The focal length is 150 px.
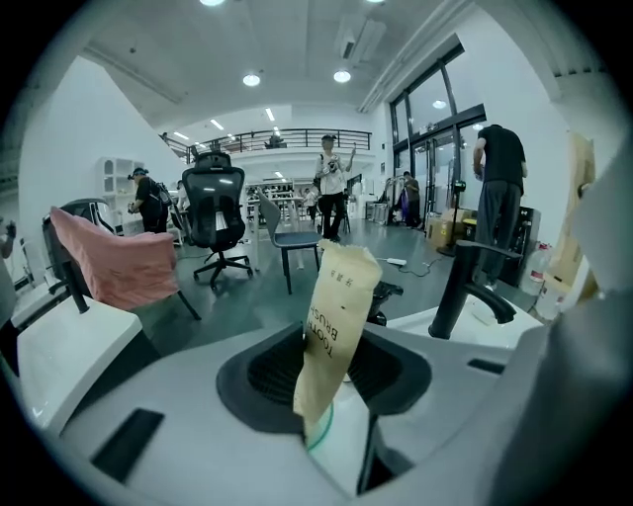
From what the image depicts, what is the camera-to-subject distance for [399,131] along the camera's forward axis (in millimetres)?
3775

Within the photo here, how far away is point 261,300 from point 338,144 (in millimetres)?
5940

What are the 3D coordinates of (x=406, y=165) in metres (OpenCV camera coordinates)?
(2.656, -2.530, 3.768)

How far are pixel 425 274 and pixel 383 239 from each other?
1.36m

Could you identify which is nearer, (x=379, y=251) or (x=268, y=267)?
(x=268, y=267)

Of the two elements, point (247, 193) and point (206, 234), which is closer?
point (206, 234)

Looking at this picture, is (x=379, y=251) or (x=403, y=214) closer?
(x=379, y=251)

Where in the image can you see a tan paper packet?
[335, 326]

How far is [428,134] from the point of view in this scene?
8.587 ft

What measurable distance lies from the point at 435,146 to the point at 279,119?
222.11 inches

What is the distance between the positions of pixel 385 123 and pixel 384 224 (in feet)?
11.50

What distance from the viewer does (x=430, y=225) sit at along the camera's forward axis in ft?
7.90

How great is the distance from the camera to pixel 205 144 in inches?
176.83

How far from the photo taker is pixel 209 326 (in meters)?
0.76

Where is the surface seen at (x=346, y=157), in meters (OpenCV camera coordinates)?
(1.052, -3.472, 5.074)

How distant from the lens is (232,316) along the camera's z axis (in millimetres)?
875

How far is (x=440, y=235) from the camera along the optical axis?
7.060 ft

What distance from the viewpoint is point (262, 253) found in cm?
206.7
